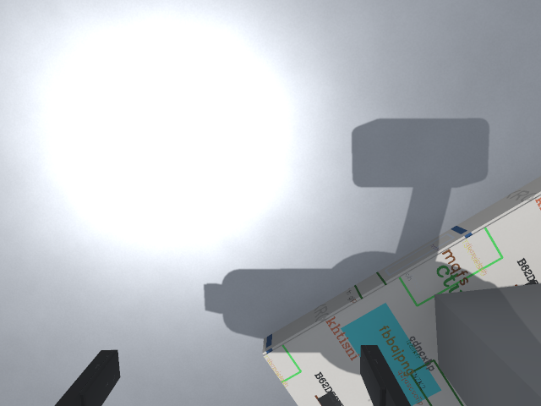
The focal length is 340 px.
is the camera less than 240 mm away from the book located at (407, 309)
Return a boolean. True
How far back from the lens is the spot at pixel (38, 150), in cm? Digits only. 16
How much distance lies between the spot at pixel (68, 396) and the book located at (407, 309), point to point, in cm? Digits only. 13
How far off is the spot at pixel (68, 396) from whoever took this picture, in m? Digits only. 0.08
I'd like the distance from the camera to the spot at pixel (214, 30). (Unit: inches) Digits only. 6
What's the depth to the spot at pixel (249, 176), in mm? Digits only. 158
